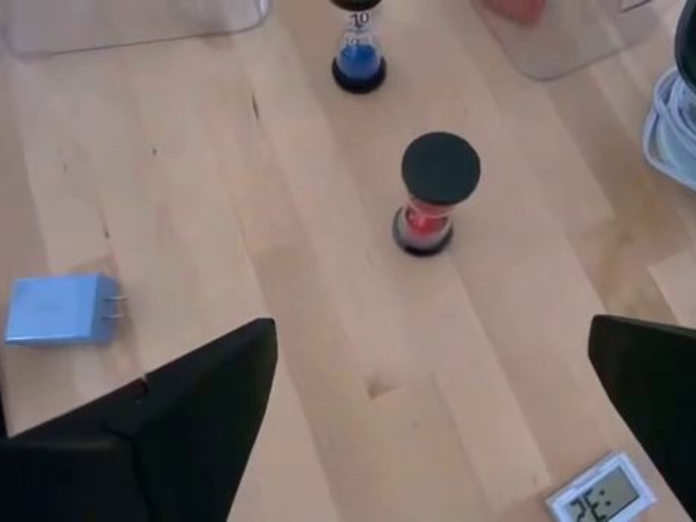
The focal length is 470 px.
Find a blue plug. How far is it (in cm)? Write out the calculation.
Pixel: (64, 312)
Opposite edges: (64, 276), (64, 344)
Size in the image = 344 - 276 = 68 px
Real size ~ 4.6 cm
Depth = focal length * real size / size in the image = 470 * 4.6 / 68 = 31.8 cm
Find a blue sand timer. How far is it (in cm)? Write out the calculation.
Pixel: (360, 67)
Opposite edges: (338, 47), (379, 47)
Size in the image = 379 - 338 = 41 px
Real size ~ 3.3 cm
Depth = focal length * real size / size in the image = 470 * 3.3 / 41 = 37.8 cm
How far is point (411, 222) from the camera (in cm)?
34.2
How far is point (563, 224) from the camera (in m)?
0.375
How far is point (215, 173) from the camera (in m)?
0.376
